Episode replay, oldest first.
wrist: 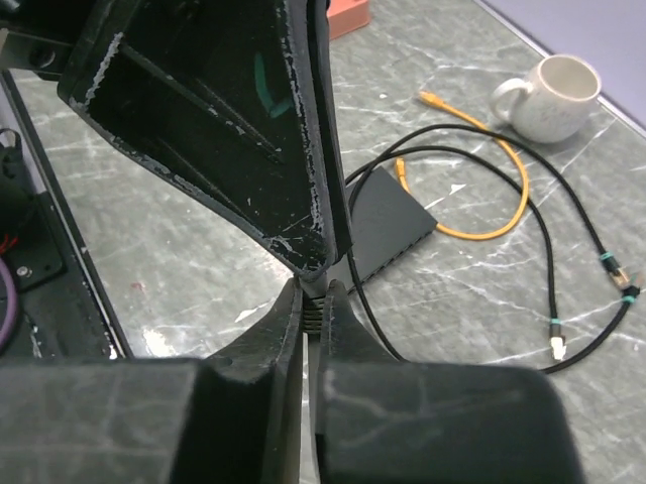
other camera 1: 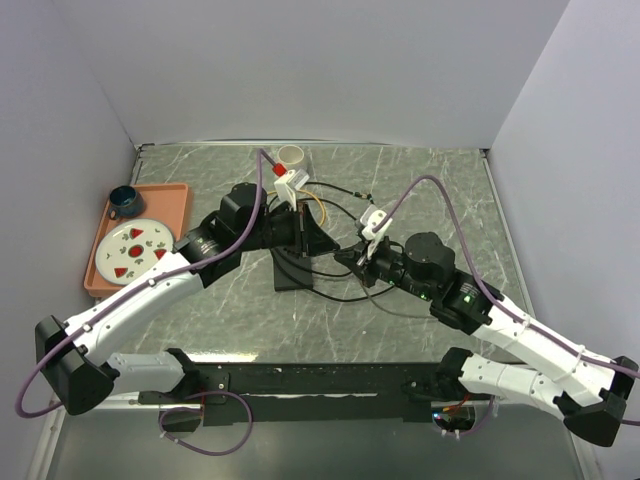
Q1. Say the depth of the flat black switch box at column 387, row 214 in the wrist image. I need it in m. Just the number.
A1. 0.455

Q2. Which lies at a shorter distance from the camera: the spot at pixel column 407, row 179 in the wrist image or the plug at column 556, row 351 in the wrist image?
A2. plug at column 556, row 351 in the wrist image

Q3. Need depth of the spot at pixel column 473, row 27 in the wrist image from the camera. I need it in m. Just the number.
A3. 0.651

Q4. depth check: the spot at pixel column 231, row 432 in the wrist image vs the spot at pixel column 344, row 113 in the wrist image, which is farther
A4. spot at pixel column 344, row 113 in the wrist image

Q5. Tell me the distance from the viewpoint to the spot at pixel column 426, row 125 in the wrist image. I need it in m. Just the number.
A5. 0.550

